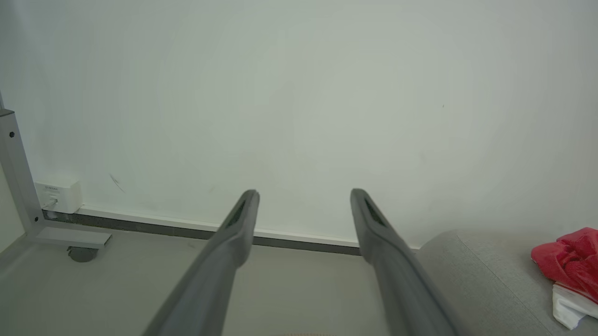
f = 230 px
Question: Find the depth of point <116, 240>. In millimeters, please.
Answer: Looks like 671 mm.

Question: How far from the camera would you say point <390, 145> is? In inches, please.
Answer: Roughly 27.2 in from the viewpoint.

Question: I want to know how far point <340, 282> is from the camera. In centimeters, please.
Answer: Its depth is about 75.6 cm.

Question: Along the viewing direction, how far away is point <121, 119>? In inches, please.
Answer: Estimated at 22.3 in.

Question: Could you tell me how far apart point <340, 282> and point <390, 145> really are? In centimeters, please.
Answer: Just about 47.5 cm.

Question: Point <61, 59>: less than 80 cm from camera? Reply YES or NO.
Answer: YES

